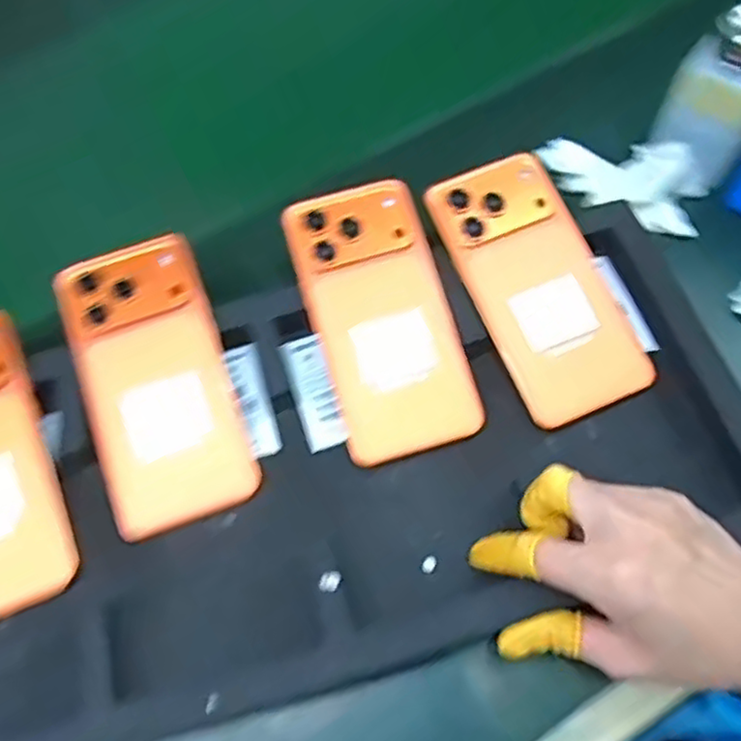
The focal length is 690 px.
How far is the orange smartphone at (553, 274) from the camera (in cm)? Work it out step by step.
Edge pixels: (478, 168), (601, 408)
Real size across the view ≈ 16.1 cm
Size in the image = sqrt((601 - 478)^2 + (408 - 168)^2) = 270 px
Distance = focal length * real size / size in the image = 690 * 16.1 / 270 = 41.1 cm
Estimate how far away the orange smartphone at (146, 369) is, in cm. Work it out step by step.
Edge pixels: (112, 251), (194, 521)
Real size across the view ≈ 16.0 cm
Size in the image = sqrt((194 - 112)^2 + (521 - 251)^2) = 282 px
Distance = focal length * real size / size in the image = 690 * 16.0 / 282 = 39.1 cm
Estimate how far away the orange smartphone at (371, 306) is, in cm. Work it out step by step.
Edge pixels: (343, 190), (423, 451)
Real size across the view ≈ 15.9 cm
Size in the image = sqrt((423 - 343)^2 + (451 - 190)^2) = 273 px
Distance = focal length * real size / size in the image = 690 * 15.9 / 273 = 40.2 cm
